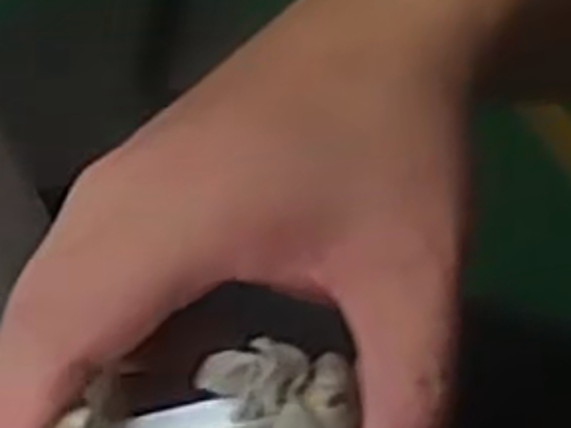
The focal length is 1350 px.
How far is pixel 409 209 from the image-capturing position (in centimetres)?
28.2

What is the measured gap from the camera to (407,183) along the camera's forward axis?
11.17 inches

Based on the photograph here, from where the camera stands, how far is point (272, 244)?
273 mm

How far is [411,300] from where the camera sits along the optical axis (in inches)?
10.87

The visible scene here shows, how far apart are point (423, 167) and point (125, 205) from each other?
62 mm

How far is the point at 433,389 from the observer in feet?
0.890

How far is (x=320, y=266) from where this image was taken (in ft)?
0.907

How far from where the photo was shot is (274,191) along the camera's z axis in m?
0.275

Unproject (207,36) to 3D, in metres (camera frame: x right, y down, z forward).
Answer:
(-0.096, -0.216, 1.664)

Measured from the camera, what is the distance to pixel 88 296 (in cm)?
26.4

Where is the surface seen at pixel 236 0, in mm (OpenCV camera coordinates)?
(-61, -262, 1683)

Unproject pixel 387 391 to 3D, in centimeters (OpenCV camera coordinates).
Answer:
(2.0, 3.5, 26.9)

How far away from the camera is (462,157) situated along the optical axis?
28.9 cm

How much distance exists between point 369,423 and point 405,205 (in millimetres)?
46
